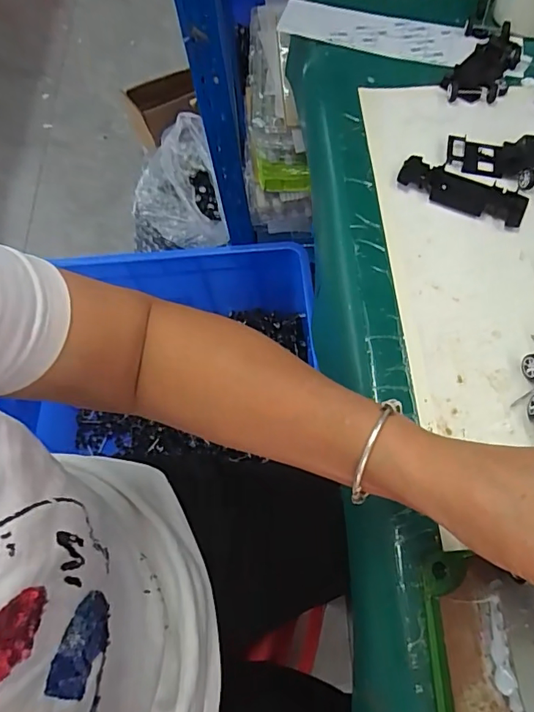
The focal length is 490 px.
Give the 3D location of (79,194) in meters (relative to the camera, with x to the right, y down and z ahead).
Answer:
(-0.520, -0.472, 1.554)

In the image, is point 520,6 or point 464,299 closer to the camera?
point 464,299

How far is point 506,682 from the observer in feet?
0.81

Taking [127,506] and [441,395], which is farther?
[127,506]

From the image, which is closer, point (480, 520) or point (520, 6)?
point (480, 520)

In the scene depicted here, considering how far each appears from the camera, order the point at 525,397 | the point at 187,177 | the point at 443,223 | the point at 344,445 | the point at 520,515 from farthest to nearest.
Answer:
the point at 187,177 > the point at 443,223 > the point at 525,397 > the point at 344,445 > the point at 520,515

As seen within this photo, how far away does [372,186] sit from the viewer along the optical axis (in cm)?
46.6

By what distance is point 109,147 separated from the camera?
1.66m

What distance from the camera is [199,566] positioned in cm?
43.7

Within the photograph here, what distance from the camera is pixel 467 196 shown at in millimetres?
451

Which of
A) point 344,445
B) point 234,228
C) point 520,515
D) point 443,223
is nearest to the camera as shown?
point 520,515

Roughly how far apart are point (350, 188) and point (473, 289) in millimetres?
162

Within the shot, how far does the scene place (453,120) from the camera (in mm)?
494

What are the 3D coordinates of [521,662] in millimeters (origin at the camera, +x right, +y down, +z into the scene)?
(141, 168, 243)

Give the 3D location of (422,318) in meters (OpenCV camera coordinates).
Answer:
(0.136, -0.032, 0.392)

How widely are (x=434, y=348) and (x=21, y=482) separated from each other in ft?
0.95

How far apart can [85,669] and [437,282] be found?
1.162ft

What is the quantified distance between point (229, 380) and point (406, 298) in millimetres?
191

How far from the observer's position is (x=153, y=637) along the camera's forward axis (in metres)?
0.34

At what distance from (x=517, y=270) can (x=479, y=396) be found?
13.5 cm

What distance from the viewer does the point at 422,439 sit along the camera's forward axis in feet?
0.79

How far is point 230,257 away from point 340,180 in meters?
0.58

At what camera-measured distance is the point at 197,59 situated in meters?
0.72
